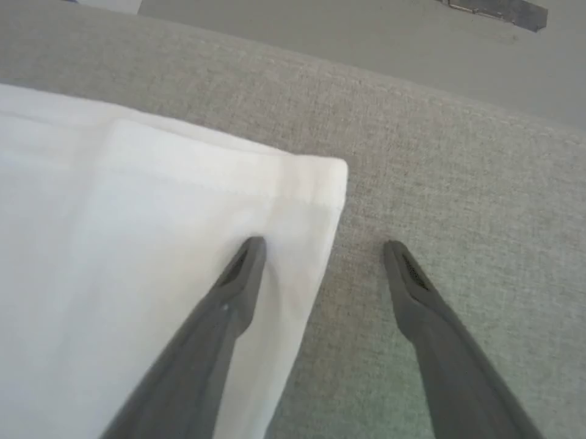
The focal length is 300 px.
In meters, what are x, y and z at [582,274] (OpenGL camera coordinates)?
(0.109, -0.021, -0.104)

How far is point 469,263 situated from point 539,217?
3.7 cm

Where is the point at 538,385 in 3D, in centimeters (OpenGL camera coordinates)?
(8.5, -5.8, -9.7)

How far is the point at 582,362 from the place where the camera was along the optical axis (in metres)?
0.098

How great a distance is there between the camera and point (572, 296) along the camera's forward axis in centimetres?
10.2

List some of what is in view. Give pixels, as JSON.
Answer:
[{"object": "garment", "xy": [74, 244]}]

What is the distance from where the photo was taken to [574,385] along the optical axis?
0.317 ft

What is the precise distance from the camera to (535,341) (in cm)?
9.9

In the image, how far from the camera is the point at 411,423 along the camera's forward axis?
0.321 feet

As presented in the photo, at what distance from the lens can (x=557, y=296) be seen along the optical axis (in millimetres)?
102

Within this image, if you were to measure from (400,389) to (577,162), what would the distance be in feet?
0.384

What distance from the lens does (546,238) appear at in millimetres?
108

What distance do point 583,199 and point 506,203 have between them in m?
0.035

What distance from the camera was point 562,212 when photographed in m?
0.110
